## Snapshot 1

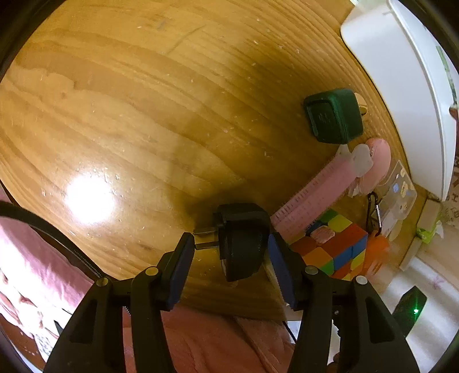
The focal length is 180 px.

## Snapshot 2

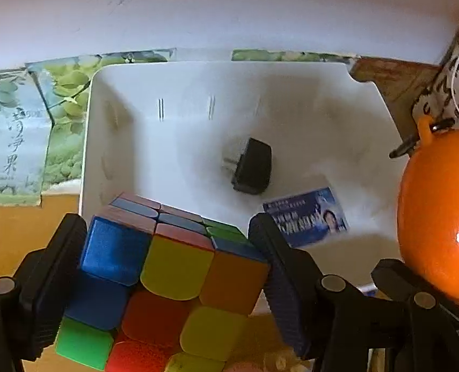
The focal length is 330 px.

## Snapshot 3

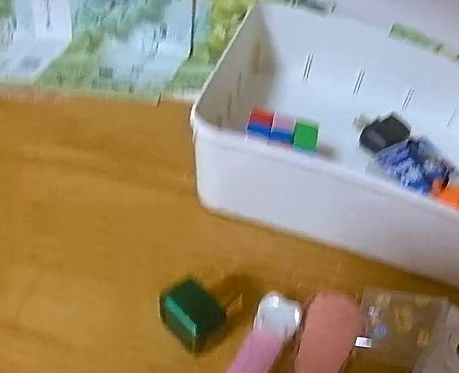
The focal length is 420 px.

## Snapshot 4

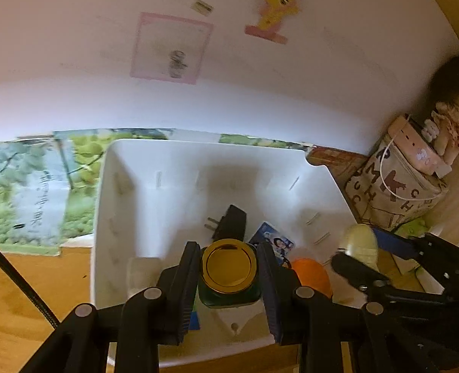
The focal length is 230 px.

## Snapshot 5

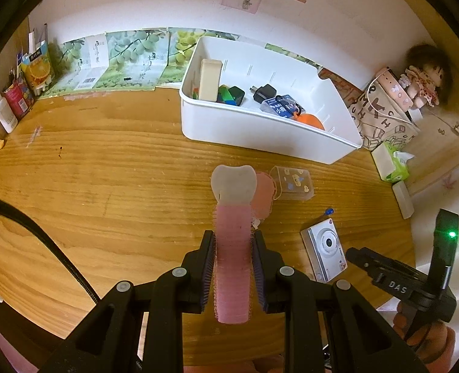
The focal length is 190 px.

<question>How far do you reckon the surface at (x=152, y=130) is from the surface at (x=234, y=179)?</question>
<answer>About 22.4 centimetres.</answer>
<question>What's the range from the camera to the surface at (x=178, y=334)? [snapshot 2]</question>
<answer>About 9.4 centimetres.</answer>
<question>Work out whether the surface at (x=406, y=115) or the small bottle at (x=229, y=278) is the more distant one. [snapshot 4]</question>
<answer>The surface at (x=406, y=115).</answer>
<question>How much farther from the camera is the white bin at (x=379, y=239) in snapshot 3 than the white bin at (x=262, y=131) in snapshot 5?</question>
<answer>4.1 centimetres.</answer>
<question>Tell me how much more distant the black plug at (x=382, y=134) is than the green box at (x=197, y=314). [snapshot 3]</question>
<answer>About 15.9 centimetres.</answer>
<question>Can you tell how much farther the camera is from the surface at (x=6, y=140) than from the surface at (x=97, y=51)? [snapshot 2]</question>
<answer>About 5.3 centimetres.</answer>
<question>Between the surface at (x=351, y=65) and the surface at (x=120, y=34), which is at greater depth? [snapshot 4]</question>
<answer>The surface at (x=351, y=65).</answer>
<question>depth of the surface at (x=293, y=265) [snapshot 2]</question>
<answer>About 9.3 centimetres.</answer>
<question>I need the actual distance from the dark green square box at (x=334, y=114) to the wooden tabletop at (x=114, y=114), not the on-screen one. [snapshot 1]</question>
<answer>About 12.9 centimetres.</answer>
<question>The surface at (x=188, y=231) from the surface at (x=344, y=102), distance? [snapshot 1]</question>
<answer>About 13.1 centimetres.</answer>
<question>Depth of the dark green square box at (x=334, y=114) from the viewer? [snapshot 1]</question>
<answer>About 8.5 centimetres.</answer>
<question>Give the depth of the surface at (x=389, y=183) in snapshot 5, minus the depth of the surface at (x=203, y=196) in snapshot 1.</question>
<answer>29.7 centimetres.</answer>
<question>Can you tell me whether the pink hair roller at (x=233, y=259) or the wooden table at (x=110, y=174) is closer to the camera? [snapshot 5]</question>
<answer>The pink hair roller.</answer>
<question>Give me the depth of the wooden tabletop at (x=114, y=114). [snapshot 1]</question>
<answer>About 7.8 centimetres.</answer>
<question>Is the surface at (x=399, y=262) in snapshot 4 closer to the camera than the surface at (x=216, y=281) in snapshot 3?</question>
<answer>No.</answer>
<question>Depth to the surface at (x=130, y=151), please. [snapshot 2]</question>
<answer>About 35.5 centimetres.</answer>
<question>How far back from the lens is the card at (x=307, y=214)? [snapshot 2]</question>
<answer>About 32.0 centimetres.</answer>
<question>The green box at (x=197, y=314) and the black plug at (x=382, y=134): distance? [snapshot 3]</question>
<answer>About 26.2 centimetres.</answer>
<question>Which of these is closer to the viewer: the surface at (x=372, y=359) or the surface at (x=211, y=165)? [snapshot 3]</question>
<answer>The surface at (x=372, y=359).</answer>
